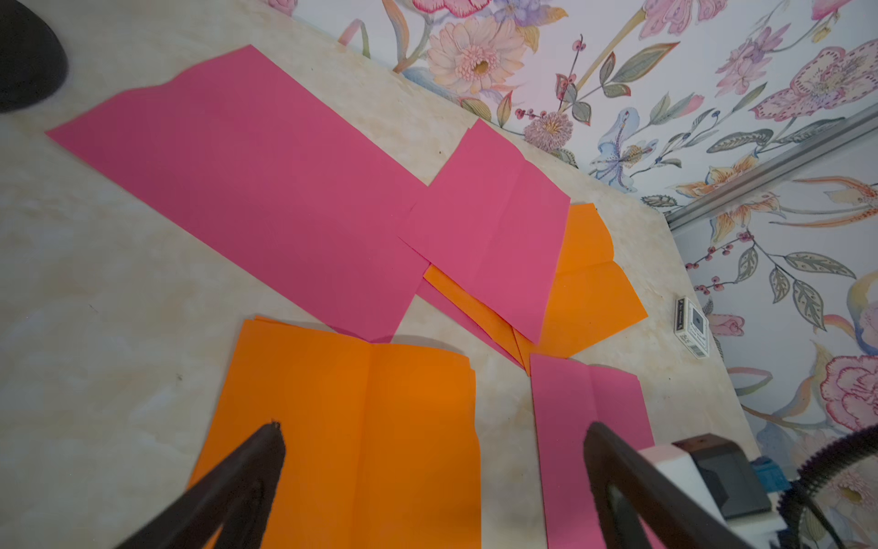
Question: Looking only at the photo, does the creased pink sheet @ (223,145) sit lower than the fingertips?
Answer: No.

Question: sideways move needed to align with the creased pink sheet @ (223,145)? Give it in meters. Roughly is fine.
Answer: 0.20 m left.

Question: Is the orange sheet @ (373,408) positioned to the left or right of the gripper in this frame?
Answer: Left.

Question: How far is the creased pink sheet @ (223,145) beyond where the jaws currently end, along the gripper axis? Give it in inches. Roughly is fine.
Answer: Approximately 9 in.

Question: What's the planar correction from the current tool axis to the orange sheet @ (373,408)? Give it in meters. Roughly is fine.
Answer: 0.05 m left; 0.12 m down.

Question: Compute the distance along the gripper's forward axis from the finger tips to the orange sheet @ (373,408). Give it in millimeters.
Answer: Approximately 113 mm.

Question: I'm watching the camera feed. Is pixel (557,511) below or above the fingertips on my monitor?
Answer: Below.

